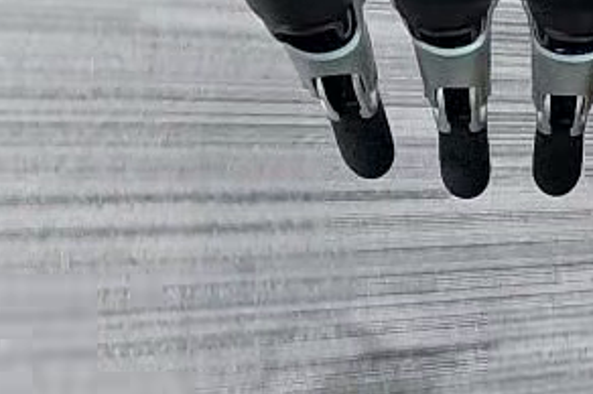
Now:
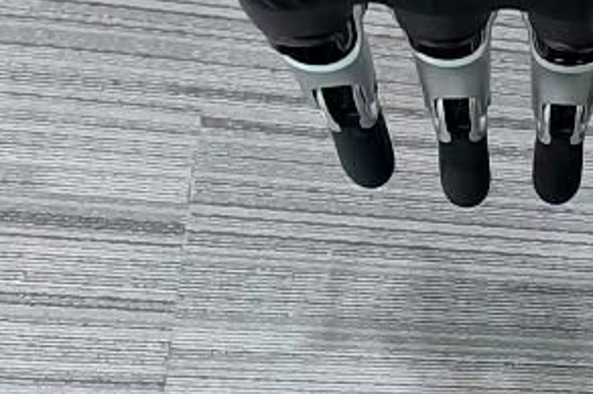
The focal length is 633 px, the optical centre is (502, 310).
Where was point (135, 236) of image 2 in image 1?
out of view
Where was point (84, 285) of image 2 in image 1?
out of view
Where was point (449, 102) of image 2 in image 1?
on the gripper
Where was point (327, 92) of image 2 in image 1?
on the gripper
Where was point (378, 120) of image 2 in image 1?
on the gripper
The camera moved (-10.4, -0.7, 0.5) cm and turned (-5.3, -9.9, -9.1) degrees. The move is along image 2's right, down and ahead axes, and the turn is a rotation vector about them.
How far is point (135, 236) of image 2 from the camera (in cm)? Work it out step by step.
Same point in image 1: out of view, so can't triangulate
Depth by eye ≈ 54.6 cm
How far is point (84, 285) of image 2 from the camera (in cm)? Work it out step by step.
Same point in image 1: out of view, so can't triangulate
Depth by eye ≈ 53.5 cm
